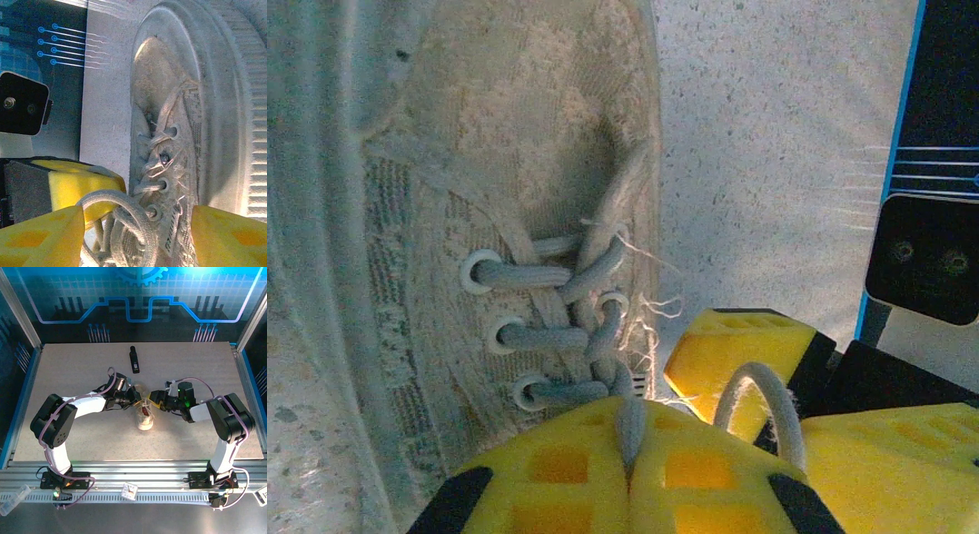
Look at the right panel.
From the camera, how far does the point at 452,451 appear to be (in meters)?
0.082

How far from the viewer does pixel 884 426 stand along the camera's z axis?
98 millimetres

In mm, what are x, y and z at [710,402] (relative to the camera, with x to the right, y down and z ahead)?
(29, 46, 145)

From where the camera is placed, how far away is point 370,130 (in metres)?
0.064

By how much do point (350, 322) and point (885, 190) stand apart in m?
0.651

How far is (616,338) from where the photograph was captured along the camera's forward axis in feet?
0.341

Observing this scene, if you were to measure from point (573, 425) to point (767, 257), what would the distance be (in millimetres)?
247

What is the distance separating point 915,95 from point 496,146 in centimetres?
66.3

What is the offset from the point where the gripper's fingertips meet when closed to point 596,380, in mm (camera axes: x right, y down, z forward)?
(-7, -9, 4)

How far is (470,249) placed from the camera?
0.255 ft

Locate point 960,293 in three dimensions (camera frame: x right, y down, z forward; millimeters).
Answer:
(113, 9, 143)

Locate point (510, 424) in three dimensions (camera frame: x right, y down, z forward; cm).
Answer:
(-2.3, 3.3, 8.9)

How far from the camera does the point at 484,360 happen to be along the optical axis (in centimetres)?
8.4

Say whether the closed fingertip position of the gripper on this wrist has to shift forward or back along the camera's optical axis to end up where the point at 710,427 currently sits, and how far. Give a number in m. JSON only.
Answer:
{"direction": "back", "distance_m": 0.017}

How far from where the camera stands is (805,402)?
170mm

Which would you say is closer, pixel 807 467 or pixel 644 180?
pixel 807 467

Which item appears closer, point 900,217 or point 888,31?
point 900,217

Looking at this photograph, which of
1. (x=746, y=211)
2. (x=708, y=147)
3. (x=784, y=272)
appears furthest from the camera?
(x=784, y=272)

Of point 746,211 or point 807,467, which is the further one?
point 746,211

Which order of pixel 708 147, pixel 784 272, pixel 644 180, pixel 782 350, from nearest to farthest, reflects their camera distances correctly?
1. pixel 644 180
2. pixel 782 350
3. pixel 708 147
4. pixel 784 272

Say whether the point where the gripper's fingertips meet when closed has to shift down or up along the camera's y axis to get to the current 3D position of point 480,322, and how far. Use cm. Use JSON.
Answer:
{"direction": "up", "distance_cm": 2.4}

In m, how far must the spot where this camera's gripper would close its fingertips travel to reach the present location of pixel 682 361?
0.049

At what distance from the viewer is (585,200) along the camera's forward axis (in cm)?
10.8

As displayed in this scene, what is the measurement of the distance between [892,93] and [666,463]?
55.1 cm

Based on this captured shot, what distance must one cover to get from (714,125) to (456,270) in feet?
0.574

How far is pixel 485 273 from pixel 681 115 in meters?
0.144

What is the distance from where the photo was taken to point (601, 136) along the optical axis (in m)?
0.109
